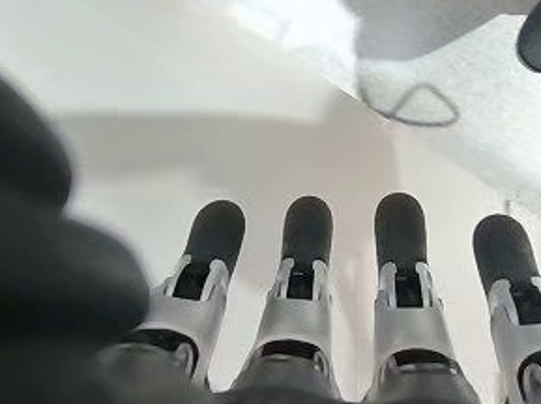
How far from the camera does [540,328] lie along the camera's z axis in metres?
0.089

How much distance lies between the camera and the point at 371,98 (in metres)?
0.589

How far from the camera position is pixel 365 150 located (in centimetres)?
37.8

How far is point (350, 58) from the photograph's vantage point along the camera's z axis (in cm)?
58.9

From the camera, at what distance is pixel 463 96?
0.553 metres

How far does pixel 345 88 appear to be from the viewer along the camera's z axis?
1.957 feet

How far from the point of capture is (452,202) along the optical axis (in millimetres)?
374

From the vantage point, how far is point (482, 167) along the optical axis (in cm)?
56.0

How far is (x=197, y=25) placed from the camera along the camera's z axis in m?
0.435
